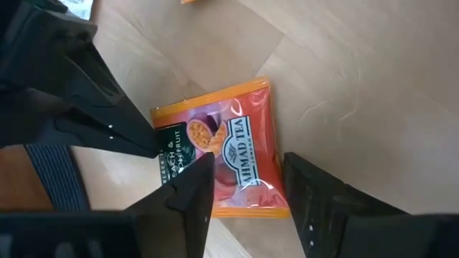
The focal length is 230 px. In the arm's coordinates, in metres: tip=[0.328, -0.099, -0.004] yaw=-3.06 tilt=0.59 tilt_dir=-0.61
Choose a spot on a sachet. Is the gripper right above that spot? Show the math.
Sachet: at (223, 154)
Where the gripper would land: (252, 166)
Offset right in the image: about -0.015 m
Offset up in the image: about 0.005 m
Image right, in the arm's axes = (cos(yaw), sin(yaw)) = (cos(-3.06), sin(-3.06)) = (-0.997, -0.082)
Image up, in the arm's axes = (-sin(yaw), cos(yaw)) = (0.082, -0.997)
Move = offset right * image right + offset up * image up = -0.015 * (-0.997, -0.082) + 0.005 * (0.082, -0.997) = (0.015, -0.004) m
Goal = tip + move = (0.328, -0.099) + (0.015, -0.004) = (0.343, -0.103) m
Length of the move = sqrt(0.015^2 + (-0.004)^2) = 0.016 m
Lined up (within 0.02 m)? 0.016 < 0.02, so yes
